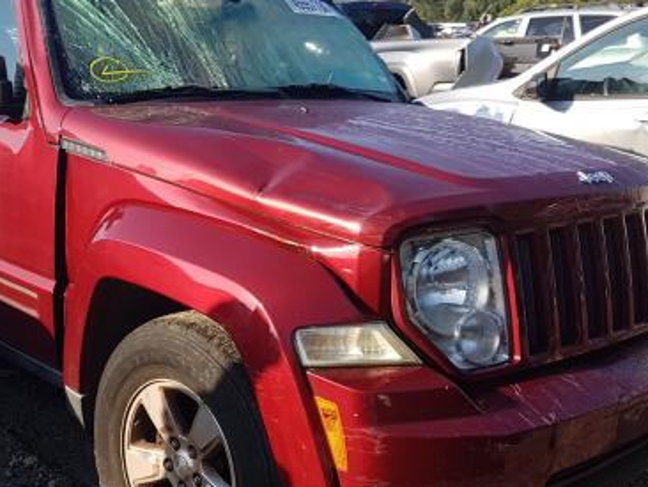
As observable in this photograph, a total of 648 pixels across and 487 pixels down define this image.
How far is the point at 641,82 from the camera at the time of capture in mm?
5874

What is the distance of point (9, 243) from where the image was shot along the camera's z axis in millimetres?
3354

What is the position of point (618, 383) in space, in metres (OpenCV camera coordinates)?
(0.77, 0.37, 2.48)

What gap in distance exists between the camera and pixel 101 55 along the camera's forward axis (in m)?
3.31

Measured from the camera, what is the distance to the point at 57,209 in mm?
3081

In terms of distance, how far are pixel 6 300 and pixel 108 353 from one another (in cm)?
66

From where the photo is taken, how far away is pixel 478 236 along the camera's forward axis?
237cm

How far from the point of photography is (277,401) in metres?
2.23

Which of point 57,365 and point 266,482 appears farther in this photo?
point 57,365

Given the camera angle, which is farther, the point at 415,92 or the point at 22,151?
the point at 415,92

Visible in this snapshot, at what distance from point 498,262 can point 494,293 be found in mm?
77

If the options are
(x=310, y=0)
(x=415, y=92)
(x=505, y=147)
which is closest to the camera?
(x=505, y=147)

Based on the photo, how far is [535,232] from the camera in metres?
2.45

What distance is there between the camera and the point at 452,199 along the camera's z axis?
2.33 meters

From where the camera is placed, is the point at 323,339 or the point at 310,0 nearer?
the point at 323,339

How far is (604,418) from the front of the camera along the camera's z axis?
2396 millimetres

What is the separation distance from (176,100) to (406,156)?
1033mm

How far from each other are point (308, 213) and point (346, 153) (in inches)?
14.6

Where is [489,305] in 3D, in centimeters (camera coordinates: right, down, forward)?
(42, 16, 235)

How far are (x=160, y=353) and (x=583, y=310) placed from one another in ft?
3.82

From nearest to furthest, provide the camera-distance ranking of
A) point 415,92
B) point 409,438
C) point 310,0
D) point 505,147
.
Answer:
point 409,438 < point 505,147 < point 310,0 < point 415,92

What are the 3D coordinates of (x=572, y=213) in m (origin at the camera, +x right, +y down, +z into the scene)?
(0.67, -0.08, 2.55)

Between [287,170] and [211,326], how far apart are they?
474mm
